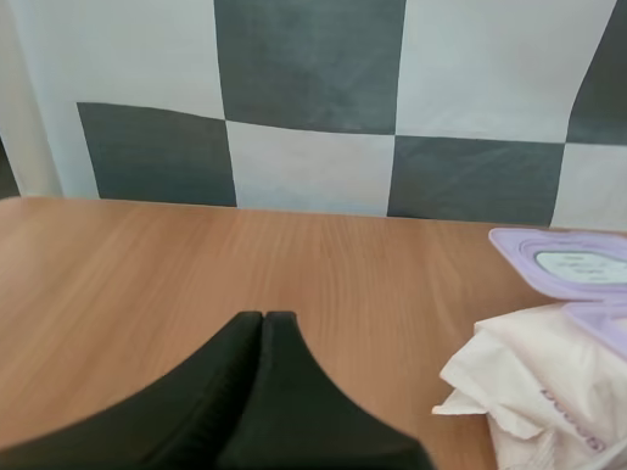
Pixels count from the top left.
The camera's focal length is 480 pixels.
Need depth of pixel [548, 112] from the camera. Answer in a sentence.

Looking through the camera, pixel [548, 112] is about 0.421 m away.

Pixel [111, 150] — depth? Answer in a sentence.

The picture puts pixel [111, 150] at a depth of 0.514 m.

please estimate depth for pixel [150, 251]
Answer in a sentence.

The distance between the lens and pixel [150, 251] is 0.478 m.

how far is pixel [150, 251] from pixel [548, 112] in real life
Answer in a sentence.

Taking depth into account, pixel [548, 112] and pixel [150, 251] are 0.401 m apart.

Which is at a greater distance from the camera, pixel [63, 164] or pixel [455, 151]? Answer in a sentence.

Of pixel [63, 164] and pixel [455, 151], the more distant from the viewpoint is pixel [63, 164].

